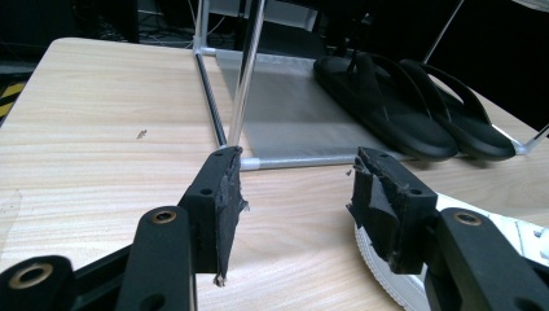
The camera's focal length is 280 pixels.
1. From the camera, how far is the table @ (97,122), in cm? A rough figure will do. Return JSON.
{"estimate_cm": 28}
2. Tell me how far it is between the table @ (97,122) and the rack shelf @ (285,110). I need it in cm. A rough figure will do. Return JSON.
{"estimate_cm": 21}
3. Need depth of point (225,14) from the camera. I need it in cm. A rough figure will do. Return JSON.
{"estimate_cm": 185}
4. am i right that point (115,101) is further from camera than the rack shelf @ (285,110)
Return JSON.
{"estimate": false}
